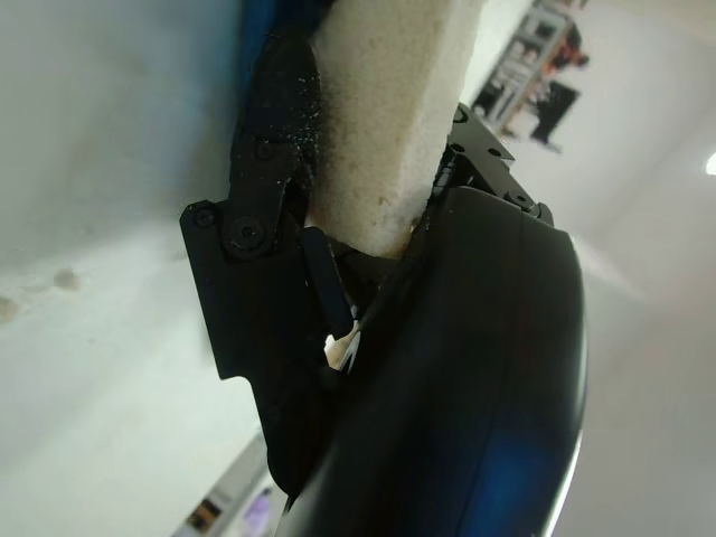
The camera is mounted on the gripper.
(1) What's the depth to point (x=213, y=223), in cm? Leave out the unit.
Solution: 7.7
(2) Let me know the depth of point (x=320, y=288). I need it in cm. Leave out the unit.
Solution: 7.9
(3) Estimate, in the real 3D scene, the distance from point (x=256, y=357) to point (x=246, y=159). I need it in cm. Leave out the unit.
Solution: 4.5
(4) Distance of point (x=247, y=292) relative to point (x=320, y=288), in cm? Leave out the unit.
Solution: 1.6
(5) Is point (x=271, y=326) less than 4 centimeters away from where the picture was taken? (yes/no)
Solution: no
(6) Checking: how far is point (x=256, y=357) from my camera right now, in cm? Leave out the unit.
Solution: 7.5
